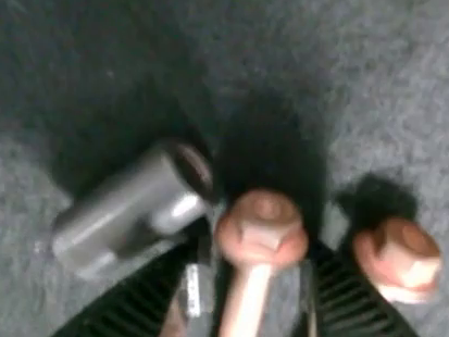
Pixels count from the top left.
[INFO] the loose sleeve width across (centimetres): 1.8
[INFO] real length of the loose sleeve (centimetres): 4.3
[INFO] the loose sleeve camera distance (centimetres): 11.1
